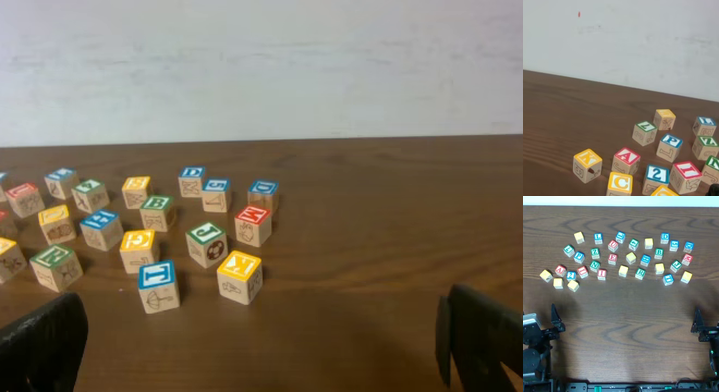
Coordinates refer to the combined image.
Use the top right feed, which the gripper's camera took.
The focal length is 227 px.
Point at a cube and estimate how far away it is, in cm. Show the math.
Position in the image: (627, 159)
Edge pixels: (613, 158), (639, 163)
Apparent span = √((639 - 613)² + (163 - 158)²) = 26 px
Actual span ≈ 3.7 cm
Distance from the camera = focal length × actual span / apparent span = 227 × 3.7 / 26 = 32.3 cm
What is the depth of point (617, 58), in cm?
59.0
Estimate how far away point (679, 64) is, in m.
0.563
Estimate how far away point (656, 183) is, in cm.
29.0
